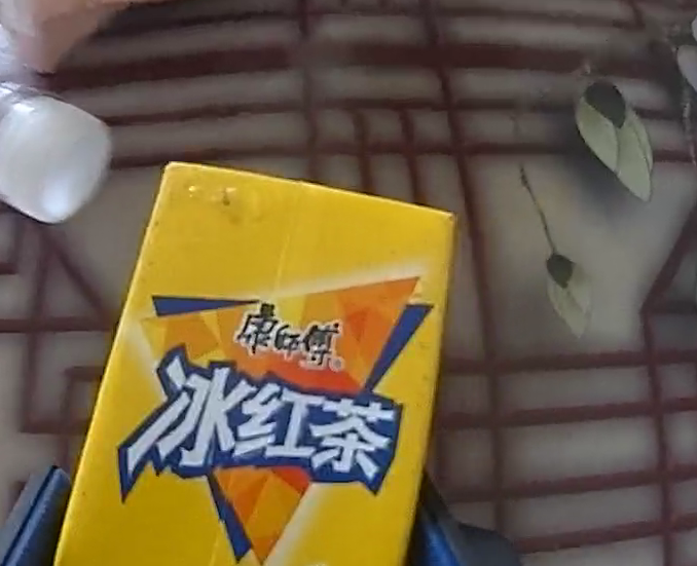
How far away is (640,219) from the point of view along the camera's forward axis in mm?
177

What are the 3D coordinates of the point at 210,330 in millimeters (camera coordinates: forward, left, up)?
(103, 23, -8)

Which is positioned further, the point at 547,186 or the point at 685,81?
the point at 685,81

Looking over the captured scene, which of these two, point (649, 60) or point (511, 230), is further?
point (649, 60)

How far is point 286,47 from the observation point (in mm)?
196

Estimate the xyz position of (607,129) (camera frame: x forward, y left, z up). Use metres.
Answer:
(0.189, -0.085, 0.049)

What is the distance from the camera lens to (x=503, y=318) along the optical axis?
163 millimetres

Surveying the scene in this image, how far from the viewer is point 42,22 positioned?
15.0 centimetres

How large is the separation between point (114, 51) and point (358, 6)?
8.5cm

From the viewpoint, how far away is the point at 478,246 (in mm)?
171

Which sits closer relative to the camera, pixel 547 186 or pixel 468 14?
pixel 547 186

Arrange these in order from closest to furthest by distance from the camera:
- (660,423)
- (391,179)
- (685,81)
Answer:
1. (660,423)
2. (391,179)
3. (685,81)

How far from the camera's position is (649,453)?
0.494ft

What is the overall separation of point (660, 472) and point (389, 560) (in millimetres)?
95

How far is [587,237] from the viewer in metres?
0.17

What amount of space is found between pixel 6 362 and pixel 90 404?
2.9 cm

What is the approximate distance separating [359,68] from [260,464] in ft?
0.45

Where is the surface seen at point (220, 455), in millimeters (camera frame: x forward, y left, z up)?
(96, 20, -27)

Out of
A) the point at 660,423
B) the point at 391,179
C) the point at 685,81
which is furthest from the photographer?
the point at 685,81

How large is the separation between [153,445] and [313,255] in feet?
0.14

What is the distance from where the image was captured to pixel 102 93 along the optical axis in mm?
188

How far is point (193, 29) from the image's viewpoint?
0.20 m

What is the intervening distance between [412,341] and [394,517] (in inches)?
1.15
